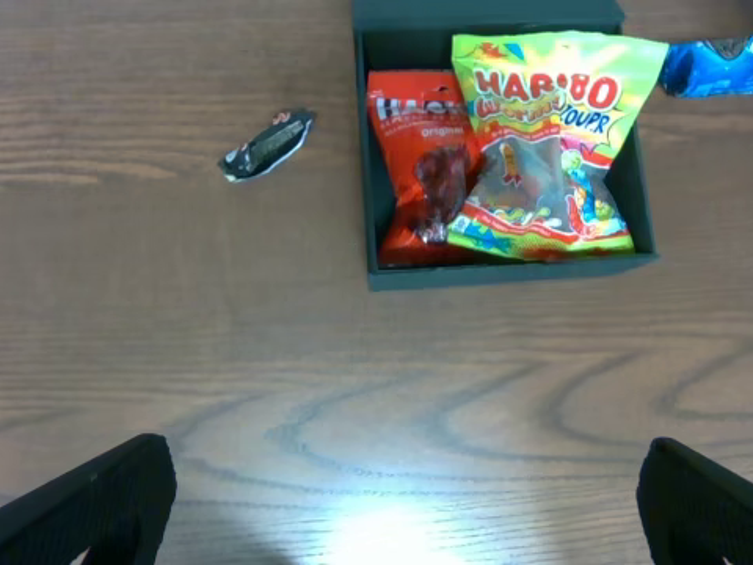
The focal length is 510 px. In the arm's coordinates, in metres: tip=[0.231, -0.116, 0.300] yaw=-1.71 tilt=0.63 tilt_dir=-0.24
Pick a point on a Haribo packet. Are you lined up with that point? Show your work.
Haribo packet: pixel (557, 87)
Spot straight below the gripper: (370, 393)
Error right in the image ≈ 0.123 m
Error up in the image ≈ 0.212 m
Image right, in the arm's axes = (cos(yaw), sin(yaw)) = (cos(-1.71), sin(-1.71)) = (-0.139, -0.990)
Image up, in the arm's axes = (-sin(yaw), cos(yaw)) = (0.990, -0.139)
Move = error right × image right + error up × image up = 0.123 × (-0.139, -0.990) + 0.212 × (0.990, -0.139) = (0.193, -0.151) m
New position = tip + move = (0.231, -0.116) + (0.193, -0.151) = (0.424, -0.267) m
Length of the move = √(0.193² + (-0.151)²) = 0.245 m
Lined up (within 0.02 m)? 0.245 ≥ 0.02, so no
